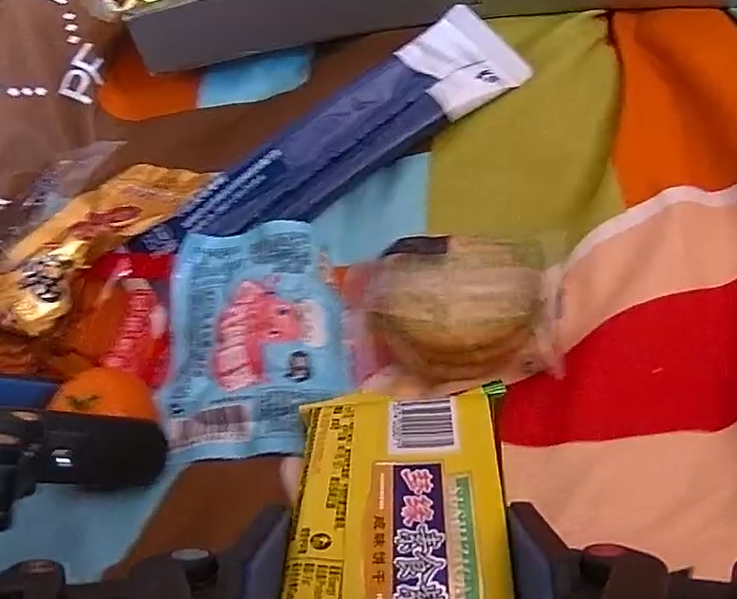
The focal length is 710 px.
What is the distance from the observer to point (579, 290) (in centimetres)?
21.2

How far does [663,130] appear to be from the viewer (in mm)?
236

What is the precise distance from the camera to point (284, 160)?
255 millimetres

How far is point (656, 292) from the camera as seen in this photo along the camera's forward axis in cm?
20.3

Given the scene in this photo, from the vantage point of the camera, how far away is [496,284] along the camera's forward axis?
0.204 metres

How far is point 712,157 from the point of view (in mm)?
226

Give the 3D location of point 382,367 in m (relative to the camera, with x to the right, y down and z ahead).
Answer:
(0.004, 0.021, 0.215)

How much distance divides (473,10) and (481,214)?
4.33 inches

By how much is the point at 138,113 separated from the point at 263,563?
0.984ft

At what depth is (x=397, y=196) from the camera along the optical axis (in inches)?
9.96

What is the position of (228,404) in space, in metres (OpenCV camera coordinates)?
(-0.042, 0.031, 0.206)

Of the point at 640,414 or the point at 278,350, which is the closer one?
the point at 640,414

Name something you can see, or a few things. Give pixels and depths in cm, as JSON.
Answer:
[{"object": "yellow biscuit packet", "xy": [401, 566], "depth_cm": 11.0}]

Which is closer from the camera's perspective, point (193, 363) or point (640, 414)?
point (640, 414)

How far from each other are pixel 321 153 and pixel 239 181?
0.104 ft

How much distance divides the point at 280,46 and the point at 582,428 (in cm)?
23.1

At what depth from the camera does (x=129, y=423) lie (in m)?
0.176

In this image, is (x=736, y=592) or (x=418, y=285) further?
(x=418, y=285)
